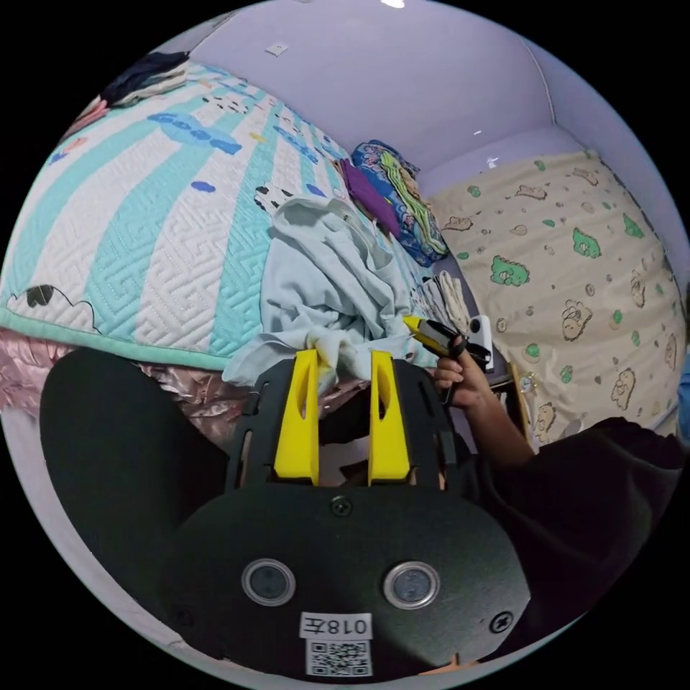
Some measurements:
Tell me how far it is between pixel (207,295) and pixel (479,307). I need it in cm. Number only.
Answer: 130.6
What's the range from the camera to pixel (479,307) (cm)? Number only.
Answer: 105.8
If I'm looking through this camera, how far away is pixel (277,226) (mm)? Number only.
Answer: 233
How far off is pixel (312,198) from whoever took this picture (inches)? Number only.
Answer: 9.7
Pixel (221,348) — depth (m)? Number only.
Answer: 0.181
